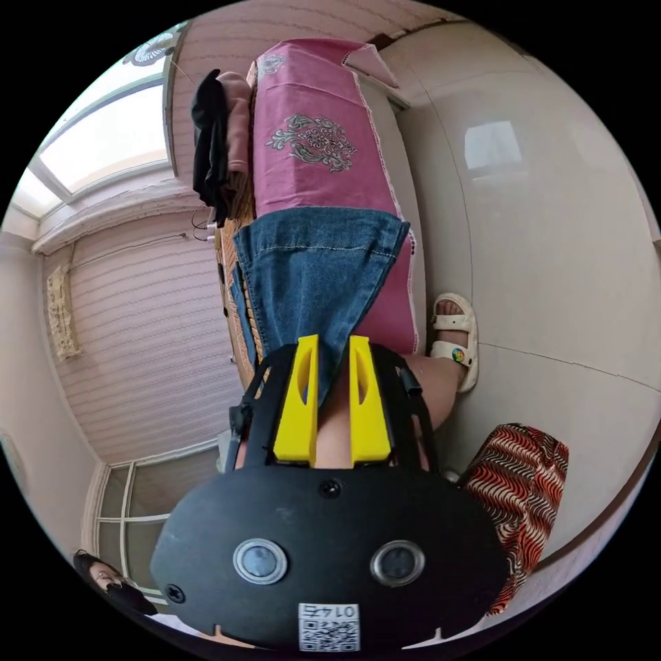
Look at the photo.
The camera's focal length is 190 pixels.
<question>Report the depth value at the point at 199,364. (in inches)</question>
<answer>about 80.0 in</answer>
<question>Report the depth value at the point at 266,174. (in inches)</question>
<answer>about 9.5 in</answer>
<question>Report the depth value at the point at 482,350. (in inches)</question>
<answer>about 20.9 in</answer>
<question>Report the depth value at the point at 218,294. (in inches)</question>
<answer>about 80.6 in</answer>
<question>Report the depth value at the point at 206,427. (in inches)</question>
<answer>about 84.7 in</answer>
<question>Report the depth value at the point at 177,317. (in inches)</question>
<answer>about 71.2 in</answer>
